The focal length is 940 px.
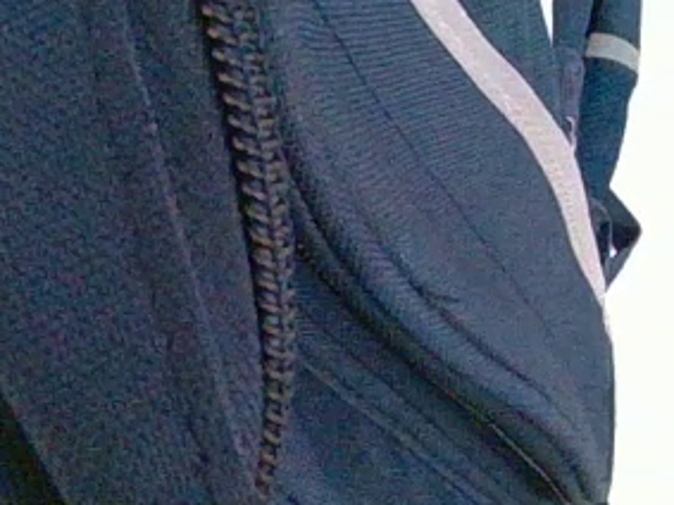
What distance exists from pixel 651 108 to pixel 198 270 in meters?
0.542

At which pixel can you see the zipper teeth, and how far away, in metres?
(236, 91), 0.080 metres

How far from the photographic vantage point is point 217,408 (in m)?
0.072

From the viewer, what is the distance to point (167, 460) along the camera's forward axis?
71 millimetres

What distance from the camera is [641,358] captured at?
0.544m

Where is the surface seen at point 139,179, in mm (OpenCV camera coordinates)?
(-15, -5, 70)

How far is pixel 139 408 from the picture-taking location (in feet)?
0.229

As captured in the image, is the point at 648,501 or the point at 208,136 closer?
the point at 208,136

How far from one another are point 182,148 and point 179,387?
0.064 ft

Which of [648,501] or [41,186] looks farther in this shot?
[648,501]

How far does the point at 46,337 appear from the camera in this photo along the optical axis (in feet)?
0.224

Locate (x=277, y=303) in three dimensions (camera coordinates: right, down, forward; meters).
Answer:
(-0.006, 0.005, 0.085)

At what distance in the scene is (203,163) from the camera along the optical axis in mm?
77

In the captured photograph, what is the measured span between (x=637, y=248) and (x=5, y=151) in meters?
0.511

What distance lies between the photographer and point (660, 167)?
0.585 m

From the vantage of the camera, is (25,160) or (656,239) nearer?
(25,160)

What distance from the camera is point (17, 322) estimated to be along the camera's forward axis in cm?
6.8
